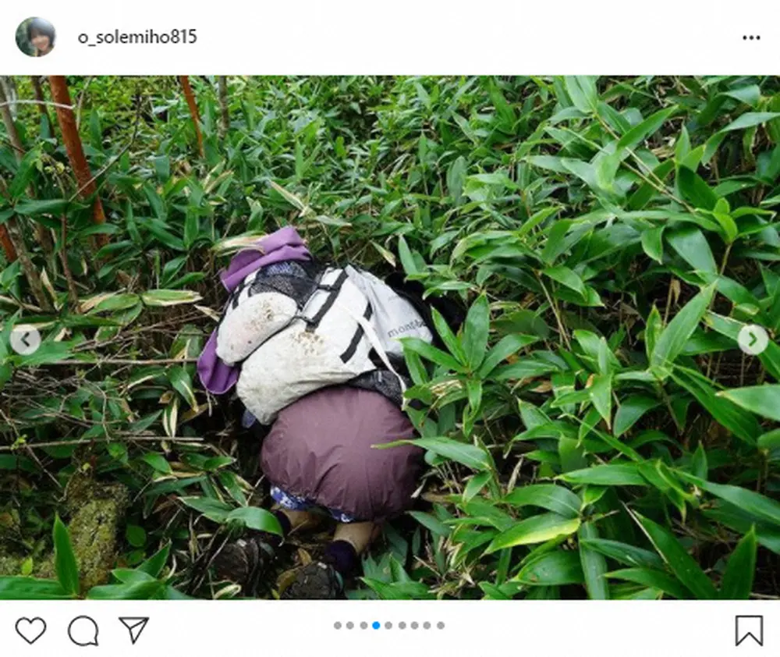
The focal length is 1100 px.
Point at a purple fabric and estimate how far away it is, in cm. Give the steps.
Pixel: (232, 279)
Edge pixels: (203, 387), (285, 226)
Span in the image = √((285 − 203)² + (387 − 226)²) = 181 px
Physical span ≈ 44.0 cm
Distance from the camera = focal length × physical span ÷ span in the image = 1100 × 44.0 ÷ 181 = 267.4 cm
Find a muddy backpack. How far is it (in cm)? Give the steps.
Pixel: (312, 332)
Edge pixels: (217, 346), (421, 318)
Span in the image = √((421 − 217)² + (346 − 318)²) = 206 px
Physical span ≈ 47.5 cm
Distance from the camera = focal length × physical span ÷ span in the image = 1100 × 47.5 ÷ 206 = 253.6 cm
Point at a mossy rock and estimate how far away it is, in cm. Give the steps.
Pixel: (94, 527)
Edge pixels: (93, 586), (96, 483)
Span in the image = √((96 − 93)² + (586 − 483)²) = 103 px
Physical span ≈ 23.4 cm
Distance from the camera = focal length × physical span ÷ span in the image = 1100 × 23.4 ÷ 103 = 249.9 cm
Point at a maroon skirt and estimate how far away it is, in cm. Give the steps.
Pixel: (345, 452)
Edge pixels: (270, 432), (418, 474)
Span in the image = √((418 − 270)² + (474 − 432)²) = 154 px
Physical span ≈ 34.5 cm
Distance from the camera = focal length × physical span ÷ span in the image = 1100 × 34.5 ÷ 154 = 246.4 cm
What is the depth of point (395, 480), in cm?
245.9
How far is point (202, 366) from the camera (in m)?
2.64
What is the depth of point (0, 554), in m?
2.49
